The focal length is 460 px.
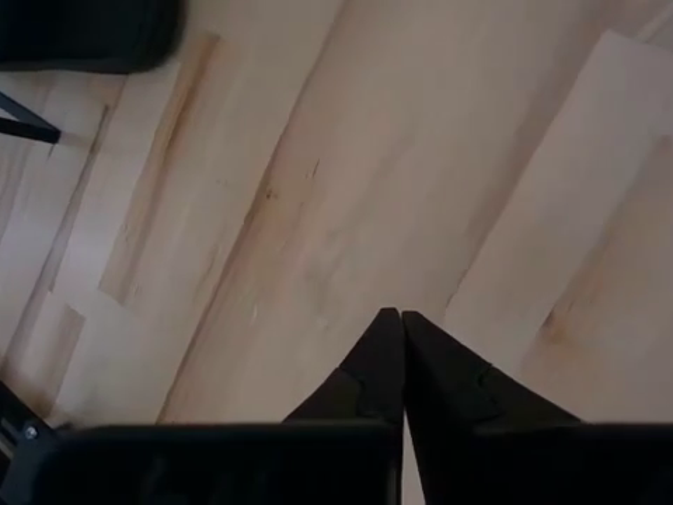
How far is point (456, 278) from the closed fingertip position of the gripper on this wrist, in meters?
0.145

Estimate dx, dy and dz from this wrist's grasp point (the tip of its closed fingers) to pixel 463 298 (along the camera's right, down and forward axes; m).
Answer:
(0.054, 0.005, 0.135)

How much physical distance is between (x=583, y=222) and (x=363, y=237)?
117 mm

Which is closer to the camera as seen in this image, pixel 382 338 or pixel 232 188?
pixel 382 338

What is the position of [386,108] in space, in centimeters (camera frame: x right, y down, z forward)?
(2.8, -8.2, 25.8)

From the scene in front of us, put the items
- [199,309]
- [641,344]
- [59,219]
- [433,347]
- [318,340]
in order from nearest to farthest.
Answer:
[433,347], [641,344], [318,340], [199,309], [59,219]

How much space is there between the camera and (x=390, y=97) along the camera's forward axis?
25.6 cm

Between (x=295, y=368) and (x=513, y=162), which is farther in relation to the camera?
(x=295, y=368)

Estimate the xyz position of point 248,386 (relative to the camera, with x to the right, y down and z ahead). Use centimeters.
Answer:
(-5.7, 8.7, 29.8)

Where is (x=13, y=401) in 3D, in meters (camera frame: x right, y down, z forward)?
(-0.265, 0.123, 0.381)

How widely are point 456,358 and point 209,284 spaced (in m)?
0.253

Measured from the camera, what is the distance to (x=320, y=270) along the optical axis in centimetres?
27.6

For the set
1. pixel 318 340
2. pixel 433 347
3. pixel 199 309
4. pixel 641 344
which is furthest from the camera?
pixel 199 309

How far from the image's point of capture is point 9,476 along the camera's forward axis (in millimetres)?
347

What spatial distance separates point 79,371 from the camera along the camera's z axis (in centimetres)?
35.8

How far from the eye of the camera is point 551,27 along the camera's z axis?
0.731ft

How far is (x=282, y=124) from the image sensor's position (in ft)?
0.931

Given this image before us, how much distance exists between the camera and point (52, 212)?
1.195 feet

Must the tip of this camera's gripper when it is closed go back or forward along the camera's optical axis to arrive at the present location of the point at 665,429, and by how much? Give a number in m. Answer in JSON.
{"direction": "back", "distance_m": 0.075}

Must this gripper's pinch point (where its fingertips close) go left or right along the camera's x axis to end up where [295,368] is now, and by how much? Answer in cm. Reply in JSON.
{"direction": "left", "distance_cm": 4.1}

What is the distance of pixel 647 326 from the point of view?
0.210m

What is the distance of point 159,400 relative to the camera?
32.8 centimetres

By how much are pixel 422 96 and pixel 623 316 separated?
154 millimetres

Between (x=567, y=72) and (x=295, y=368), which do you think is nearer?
(x=567, y=72)

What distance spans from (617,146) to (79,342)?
384 mm

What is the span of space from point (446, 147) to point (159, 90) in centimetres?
20.5

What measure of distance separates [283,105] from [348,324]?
14.0 centimetres
